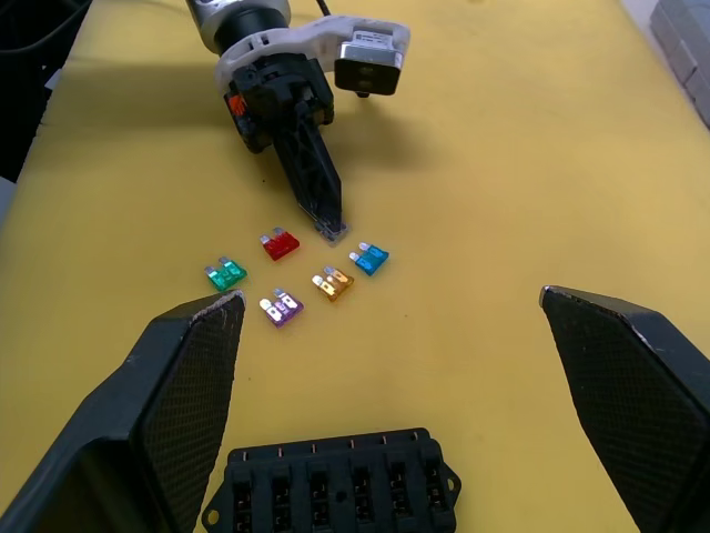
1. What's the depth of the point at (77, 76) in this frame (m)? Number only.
0.318
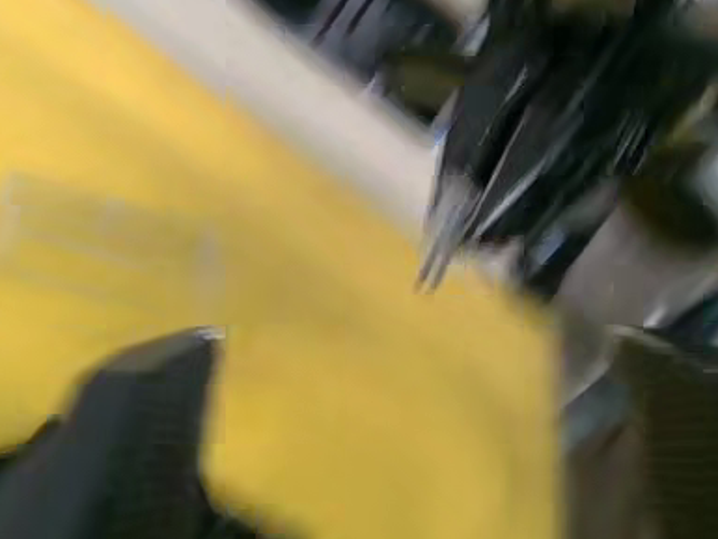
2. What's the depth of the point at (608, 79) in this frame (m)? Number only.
0.165
